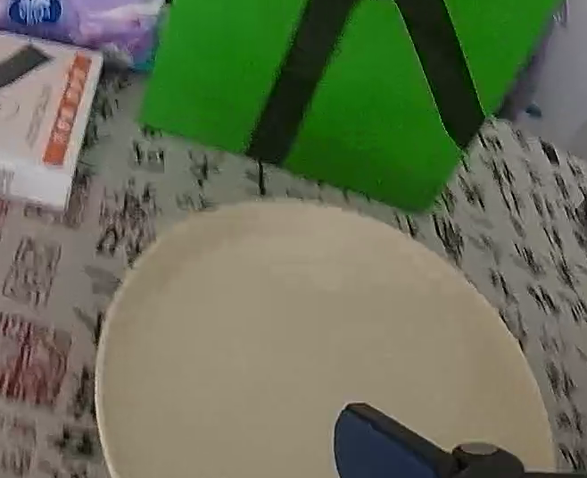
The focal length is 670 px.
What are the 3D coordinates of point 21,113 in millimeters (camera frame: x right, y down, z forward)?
(-120, -57, 277)

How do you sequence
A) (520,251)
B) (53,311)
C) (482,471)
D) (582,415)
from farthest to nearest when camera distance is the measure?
(520,251)
(582,415)
(53,311)
(482,471)

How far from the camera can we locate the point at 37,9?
0.314 meters

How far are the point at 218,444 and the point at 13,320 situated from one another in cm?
9.1

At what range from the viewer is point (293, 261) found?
0.300 meters

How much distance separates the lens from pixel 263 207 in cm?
29.0

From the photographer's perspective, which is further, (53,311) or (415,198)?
(415,198)

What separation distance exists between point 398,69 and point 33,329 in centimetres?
20.5

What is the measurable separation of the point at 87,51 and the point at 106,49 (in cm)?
1.1

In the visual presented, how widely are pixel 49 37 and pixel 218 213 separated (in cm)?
14.3

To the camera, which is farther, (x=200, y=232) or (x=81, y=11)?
(x=81, y=11)

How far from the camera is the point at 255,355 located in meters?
0.271

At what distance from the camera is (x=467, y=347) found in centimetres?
30.3

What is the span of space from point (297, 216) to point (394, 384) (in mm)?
86

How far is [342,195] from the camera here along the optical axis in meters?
0.362

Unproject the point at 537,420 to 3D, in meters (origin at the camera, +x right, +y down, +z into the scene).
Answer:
(0.112, 0.078, 0.276)

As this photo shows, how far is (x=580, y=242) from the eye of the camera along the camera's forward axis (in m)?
0.440

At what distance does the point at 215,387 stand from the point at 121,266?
65 millimetres

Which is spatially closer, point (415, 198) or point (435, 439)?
point (435, 439)

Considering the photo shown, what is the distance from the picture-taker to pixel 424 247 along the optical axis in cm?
31.0

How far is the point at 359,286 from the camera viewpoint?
1.013 ft

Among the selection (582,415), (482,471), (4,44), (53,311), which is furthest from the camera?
(582,415)

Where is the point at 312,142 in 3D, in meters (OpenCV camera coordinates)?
(0.011, -0.049, 0.344)
